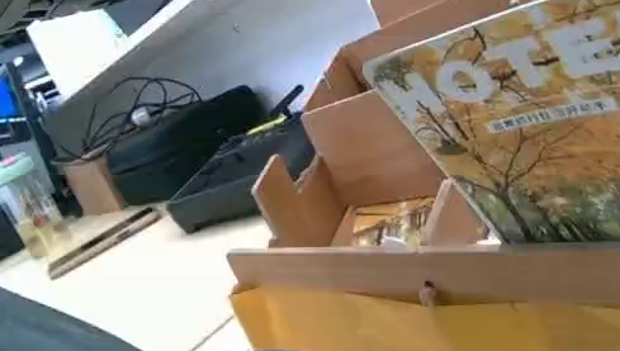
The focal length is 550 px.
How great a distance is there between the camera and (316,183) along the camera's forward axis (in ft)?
0.817

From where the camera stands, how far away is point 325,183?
0.252m

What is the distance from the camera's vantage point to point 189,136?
766 millimetres

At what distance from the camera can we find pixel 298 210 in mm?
240
